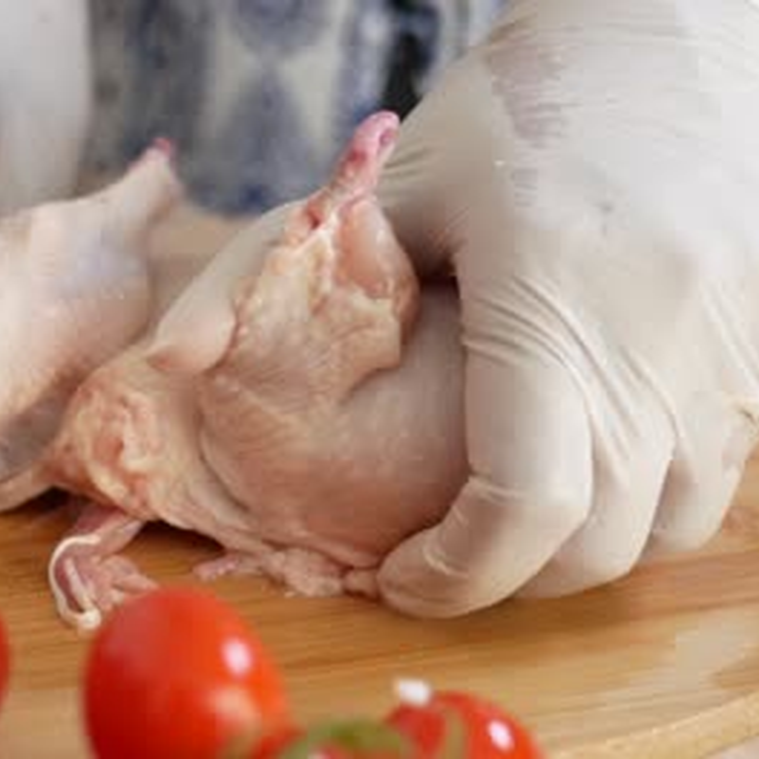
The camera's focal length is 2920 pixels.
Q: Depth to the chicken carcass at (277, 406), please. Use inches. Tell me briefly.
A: Depth: 30.5 inches.
